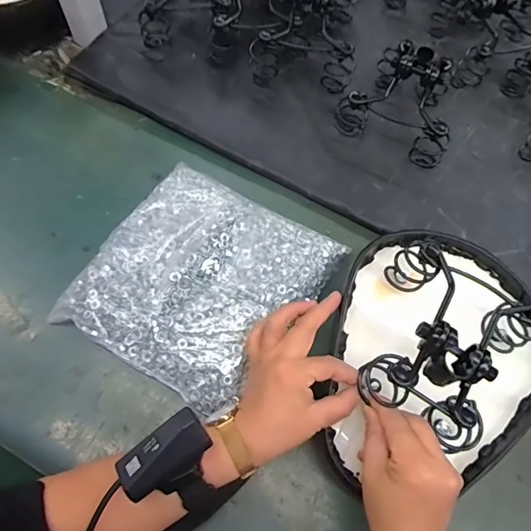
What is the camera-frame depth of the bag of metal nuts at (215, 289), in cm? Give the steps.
Edge pixels: (257, 203), (137, 371)
True span across the line of sight ~ 24.2 cm
Span in pixels = sqrt((257 - 137)**2 + (371 - 203)**2) = 206 px
Focal length ~ 430 px
Distance from the camera = focal length * true span / span in pixels = 430 * 24.2 / 206 = 50.5 cm
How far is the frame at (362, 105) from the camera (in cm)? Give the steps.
Edge pixels: (338, 101), (447, 147)
True span across the line of sight ~ 16.2 cm
Span in pixels = sqrt((447 - 338)**2 + (147 - 101)**2) = 118 px
Distance from the camera = focal length * true span / span in pixels = 430 * 16.2 / 118 = 59.0 cm
